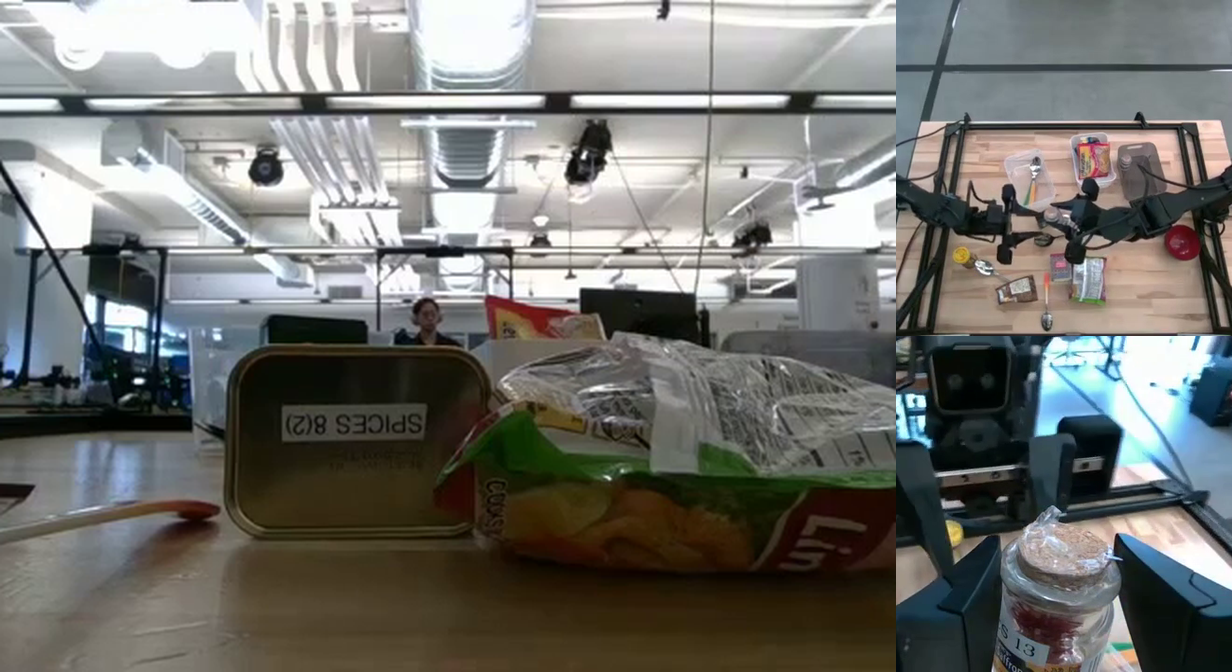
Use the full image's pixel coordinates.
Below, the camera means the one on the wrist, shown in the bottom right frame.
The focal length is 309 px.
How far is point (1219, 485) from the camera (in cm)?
231.9
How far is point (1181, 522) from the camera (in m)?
0.652
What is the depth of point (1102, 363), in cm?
471.9
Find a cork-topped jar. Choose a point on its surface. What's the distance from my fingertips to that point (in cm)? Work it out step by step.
Where the fingertips would meet: pixel (1064, 552), depth: about 10.9 cm
Cork-topped jar: pixel (1060, 587), depth: about 8.3 cm
Forward = object depth - fingertip depth = 8.3 - 10.9 = -2.6 cm
Right of the fingertips: about -0.4 cm
Down from the fingertips: about 0.5 cm
Total distance = sqrt(forward^2 + right^2 + down^2) = sqrt((-2.6)^2 + (-0.4)^2 + 0.5^2) = 2.7 cm
